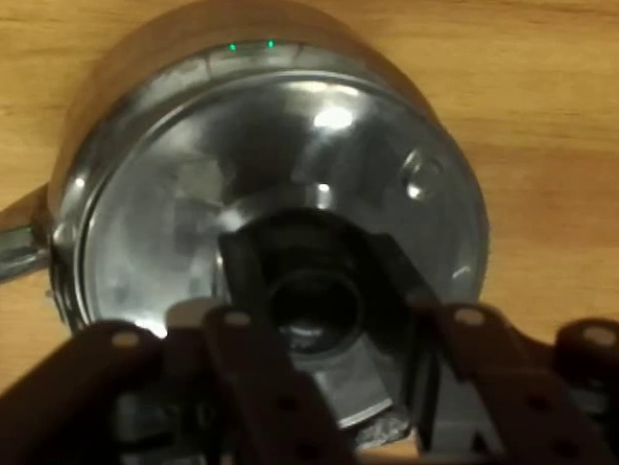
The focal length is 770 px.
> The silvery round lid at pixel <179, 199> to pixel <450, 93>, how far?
13.1 cm.
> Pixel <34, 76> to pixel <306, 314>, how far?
12.9 cm.
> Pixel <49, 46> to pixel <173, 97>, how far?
9.3 cm.
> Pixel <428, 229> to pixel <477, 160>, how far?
10.4 cm.
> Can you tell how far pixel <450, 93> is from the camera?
26.4 cm.
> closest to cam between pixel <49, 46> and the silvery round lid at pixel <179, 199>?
The silvery round lid at pixel <179, 199>.
